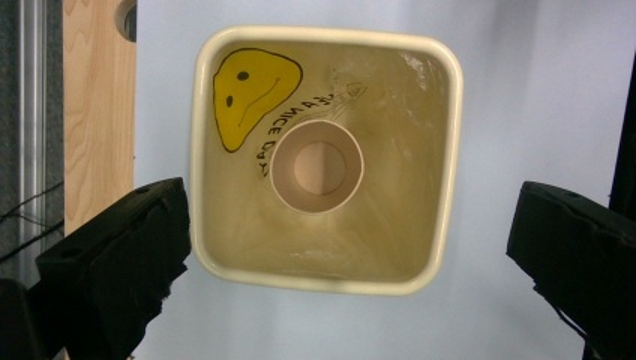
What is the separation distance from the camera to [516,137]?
328mm

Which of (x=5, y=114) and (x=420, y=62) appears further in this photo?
(x=5, y=114)

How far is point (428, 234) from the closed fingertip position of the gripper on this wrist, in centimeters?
11.2

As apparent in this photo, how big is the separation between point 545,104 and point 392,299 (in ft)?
0.833

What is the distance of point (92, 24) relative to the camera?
359 mm

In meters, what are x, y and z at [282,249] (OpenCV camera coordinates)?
(-0.026, 0.052, 0.243)

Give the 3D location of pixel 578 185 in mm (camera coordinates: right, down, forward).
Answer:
(265, 5, 329)

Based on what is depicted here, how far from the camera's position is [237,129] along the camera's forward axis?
0.811 ft

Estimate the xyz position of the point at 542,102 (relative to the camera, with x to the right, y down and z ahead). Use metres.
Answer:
(0.224, -0.078, 0.323)

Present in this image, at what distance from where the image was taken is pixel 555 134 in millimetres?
326

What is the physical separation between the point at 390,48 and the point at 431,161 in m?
0.073

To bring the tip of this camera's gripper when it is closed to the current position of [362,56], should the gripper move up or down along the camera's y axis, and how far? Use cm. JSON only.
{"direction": "up", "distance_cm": 8.3}

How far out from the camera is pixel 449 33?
1.055ft

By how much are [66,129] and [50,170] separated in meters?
0.854

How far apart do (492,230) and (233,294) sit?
28.8 cm

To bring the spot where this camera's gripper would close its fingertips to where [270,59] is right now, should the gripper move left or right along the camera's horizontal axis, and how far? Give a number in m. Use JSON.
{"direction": "left", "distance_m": 0.040}

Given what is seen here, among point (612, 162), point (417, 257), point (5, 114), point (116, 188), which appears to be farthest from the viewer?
point (5, 114)

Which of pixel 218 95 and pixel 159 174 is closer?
pixel 218 95

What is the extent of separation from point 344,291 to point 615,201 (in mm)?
317

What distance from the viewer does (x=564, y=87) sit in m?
0.321

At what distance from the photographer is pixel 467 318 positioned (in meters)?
0.350

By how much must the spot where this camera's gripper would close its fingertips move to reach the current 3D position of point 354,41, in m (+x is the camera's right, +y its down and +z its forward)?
(0.011, -0.087, 0.072)

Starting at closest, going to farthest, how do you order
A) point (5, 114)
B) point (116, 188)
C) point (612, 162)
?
point (612, 162) → point (116, 188) → point (5, 114)

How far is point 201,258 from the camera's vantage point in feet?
0.663

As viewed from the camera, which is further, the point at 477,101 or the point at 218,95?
the point at 477,101

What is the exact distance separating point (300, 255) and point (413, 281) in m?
0.079

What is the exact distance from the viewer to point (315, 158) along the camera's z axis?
329mm
